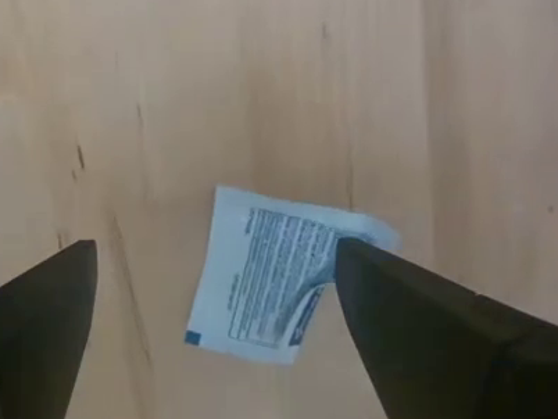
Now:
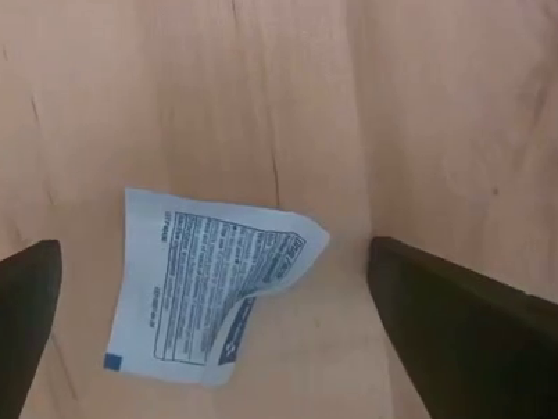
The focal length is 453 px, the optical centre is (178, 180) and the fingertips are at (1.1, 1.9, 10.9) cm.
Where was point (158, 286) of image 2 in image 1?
[238, 273]
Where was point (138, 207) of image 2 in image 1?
[226, 203]
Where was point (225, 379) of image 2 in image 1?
[292, 359]
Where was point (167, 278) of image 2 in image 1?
[248, 266]
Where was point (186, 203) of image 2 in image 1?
[270, 201]
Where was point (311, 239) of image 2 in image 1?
[383, 239]
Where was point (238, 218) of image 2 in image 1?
[316, 217]
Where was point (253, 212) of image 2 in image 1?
[330, 213]
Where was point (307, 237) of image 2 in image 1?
[379, 238]
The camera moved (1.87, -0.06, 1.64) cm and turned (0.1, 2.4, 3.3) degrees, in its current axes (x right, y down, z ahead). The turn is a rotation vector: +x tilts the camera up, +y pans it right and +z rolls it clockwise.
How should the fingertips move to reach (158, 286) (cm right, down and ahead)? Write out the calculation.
In image 1: (238, 273)
Lens distortion: small
With the camera's turn undone = (238, 273) rotated by (-0.1, -2.4, -3.3) degrees = (224, 270)
Shift in x = 224 - 158 = 66 px
Pixels from centre = 224 - 178 = 46 px
Depth = (focal length * move right - pixels from centre * move ahead) / shift = (453 * 1.87 - 46 * 1.64) / 66 = (847.11 - 75.44) / 66 = 771.67 / 66 = 11.7 cm
Right of the camera = (x - centre x) * depth / focal length = (158 - 178) * 11.7 / 453 = -0.5 cm
Down from the camera = (y - centre y) * depth / focal length = (286 - 180) * 11.7 / 453 = 2.7 cm
Offset = (right, down, depth) - fingertips = (-0.5, 2.7, 11.7) - (1.1, 1.9, 10.9) = (-1.6, 0.8, 0.8) cm
Between the fingers? maybe
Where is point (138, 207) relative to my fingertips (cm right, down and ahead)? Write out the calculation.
In image 1: (226, 203)
Lens distortion: small
With the camera's turn undone = (226, 203) rotated by (-0.1, -2.4, -3.3) degrees = (208, 201)
Shift in x = 208 - 138 = 70 px
Pixels from centre = 208 - 178 = 30 px
Depth = (focal length * move right - pixels from centre * move ahead) / shift = (453 * 1.87 - 30 * 1.64) / 70 = (847.11 - 49.2) / 70 = 797.91 / 70 = 11.4 cm
Right of the camera = (x - centre x) * depth / focal length = (138 - 178) * 11.4 / 453 = -1.0 cm
Down from the camera = (y - centre y) * depth / focal length = (207 - 180) * 11.4 / 453 = 0.7 cm
Offset = (right, down, depth) - fingertips = (-1.0, 0.7, 11.4) - (1.1, 1.9, 10.9) = (-2.1, -1.2, 0.5) cm
Between the fingers? maybe
